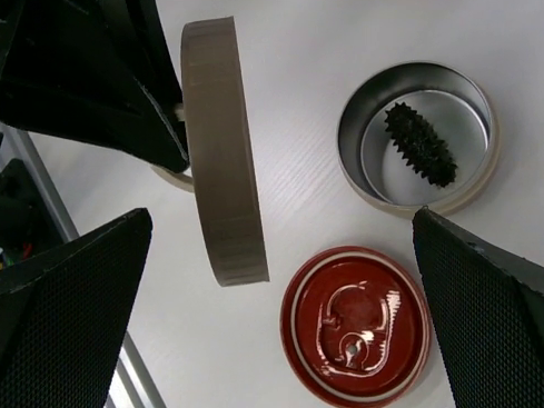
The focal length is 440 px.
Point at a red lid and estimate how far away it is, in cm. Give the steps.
Position in the image: (355, 332)
Opposite edges: (298, 271), (411, 384)
Size in pixels = sqrt((411 - 298)^2 + (384 - 271)^2) = 160 px
Physical size ≈ 11.5 cm
Distance = focal length * physical size / size in pixels = 440 * 11.5 / 160 = 31.6 cm
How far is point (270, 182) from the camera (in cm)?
40.9
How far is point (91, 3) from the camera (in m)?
0.129
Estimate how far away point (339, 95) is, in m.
0.400
